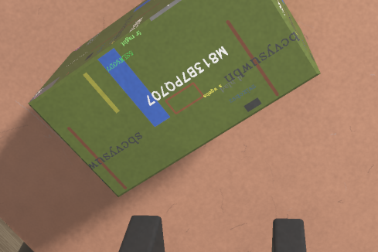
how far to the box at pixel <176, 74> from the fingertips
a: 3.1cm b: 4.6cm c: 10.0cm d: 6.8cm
b
